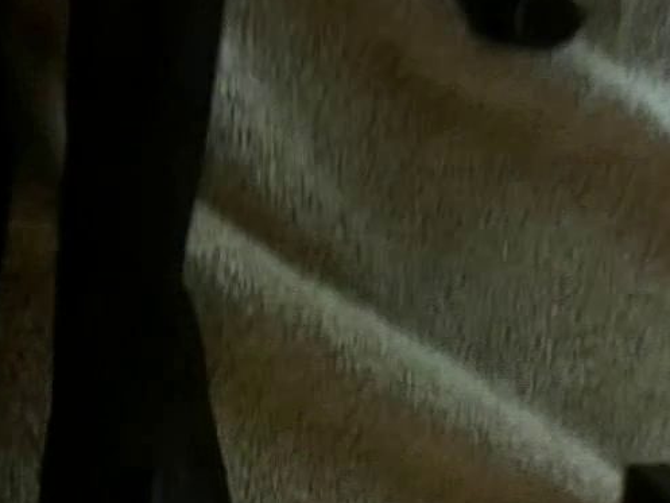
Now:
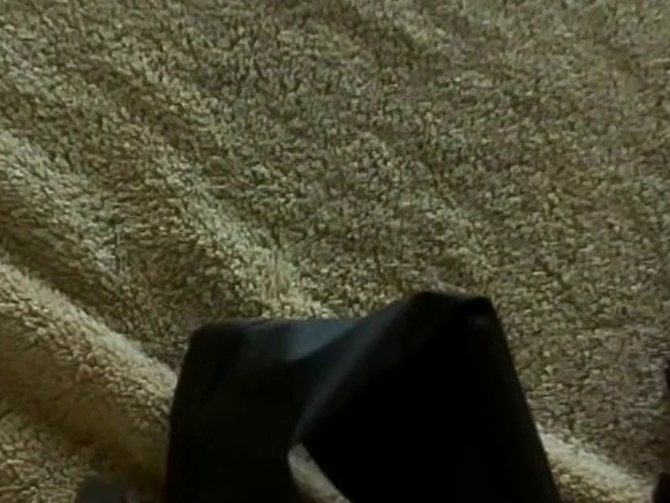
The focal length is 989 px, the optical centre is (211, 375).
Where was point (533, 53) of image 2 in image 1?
out of view
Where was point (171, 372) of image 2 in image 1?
out of view
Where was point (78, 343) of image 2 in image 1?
out of view
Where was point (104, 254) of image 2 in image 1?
out of view
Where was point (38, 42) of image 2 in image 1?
out of view
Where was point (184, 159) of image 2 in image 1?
out of view
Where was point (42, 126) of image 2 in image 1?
out of view
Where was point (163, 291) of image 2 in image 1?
out of view
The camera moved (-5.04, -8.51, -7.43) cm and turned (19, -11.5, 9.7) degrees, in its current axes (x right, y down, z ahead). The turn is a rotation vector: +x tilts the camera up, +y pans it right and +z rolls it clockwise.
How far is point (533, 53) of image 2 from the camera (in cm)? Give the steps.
In image 1: out of view, so can't triangulate
Estimated depth ≈ 39.3 cm
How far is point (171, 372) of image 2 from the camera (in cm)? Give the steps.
In image 1: out of view, so can't triangulate
Estimated depth ≈ 33.2 cm
